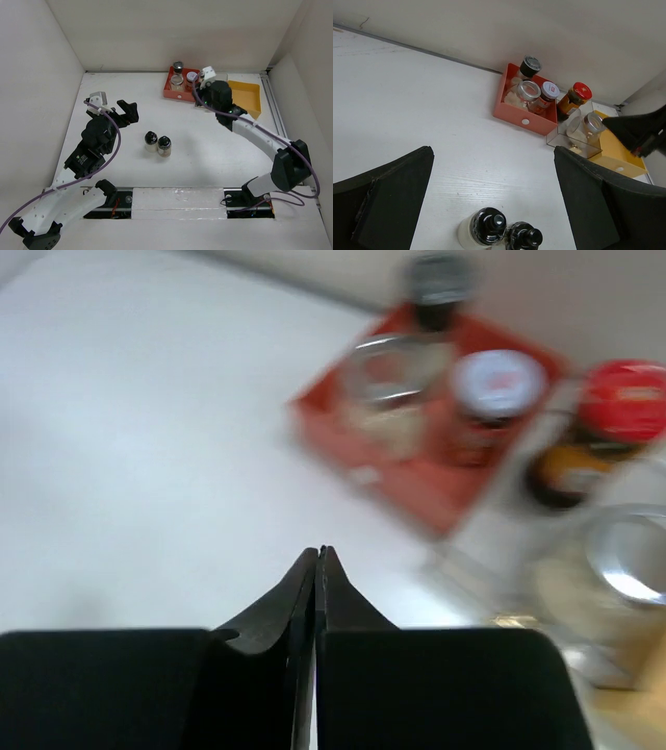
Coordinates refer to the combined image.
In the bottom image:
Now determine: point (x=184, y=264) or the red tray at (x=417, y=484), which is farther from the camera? Point (x=184, y=264).
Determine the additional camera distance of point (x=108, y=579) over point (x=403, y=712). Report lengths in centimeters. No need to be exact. 35 centimetres.
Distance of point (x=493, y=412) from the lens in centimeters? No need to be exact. 32 centimetres.
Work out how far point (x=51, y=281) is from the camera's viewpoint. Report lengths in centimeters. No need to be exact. 56 centimetres.
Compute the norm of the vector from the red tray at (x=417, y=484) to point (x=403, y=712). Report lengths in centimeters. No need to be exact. 30 centimetres.
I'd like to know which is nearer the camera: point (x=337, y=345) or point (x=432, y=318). Point (x=432, y=318).
